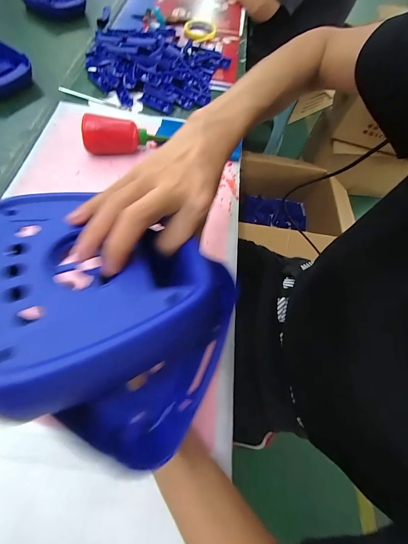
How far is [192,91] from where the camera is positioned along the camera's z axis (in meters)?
0.547

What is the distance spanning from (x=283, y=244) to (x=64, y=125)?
0.779 metres

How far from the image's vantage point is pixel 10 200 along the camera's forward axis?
178 mm

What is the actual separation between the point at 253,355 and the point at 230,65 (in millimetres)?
720

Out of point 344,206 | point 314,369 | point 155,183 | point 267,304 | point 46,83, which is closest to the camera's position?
point 155,183

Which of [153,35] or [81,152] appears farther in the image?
[153,35]

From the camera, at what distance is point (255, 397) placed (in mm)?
493

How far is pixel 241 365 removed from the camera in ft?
1.747

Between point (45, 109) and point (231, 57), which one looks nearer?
point (45, 109)

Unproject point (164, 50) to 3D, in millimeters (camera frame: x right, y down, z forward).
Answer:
(-97, -529, 547)

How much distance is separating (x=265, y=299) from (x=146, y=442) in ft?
1.456

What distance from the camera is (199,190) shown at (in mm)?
189

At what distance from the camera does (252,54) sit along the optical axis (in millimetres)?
1068

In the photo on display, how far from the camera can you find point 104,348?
0.139 metres

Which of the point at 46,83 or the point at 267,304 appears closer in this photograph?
the point at 267,304

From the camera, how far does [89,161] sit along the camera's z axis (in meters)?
0.433

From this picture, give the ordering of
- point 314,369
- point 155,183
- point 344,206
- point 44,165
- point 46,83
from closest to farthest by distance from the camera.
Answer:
point 155,183 < point 44,165 < point 314,369 < point 46,83 < point 344,206

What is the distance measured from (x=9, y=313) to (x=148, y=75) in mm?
603

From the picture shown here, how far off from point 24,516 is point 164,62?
32.16 inches

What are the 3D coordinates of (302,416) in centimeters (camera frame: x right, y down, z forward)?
(16.1, 24.2, 46.8)

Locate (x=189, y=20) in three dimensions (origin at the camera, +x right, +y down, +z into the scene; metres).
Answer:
(-0.048, -0.762, 0.693)

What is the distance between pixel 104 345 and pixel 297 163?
4.223 feet

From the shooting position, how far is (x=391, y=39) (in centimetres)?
22.8
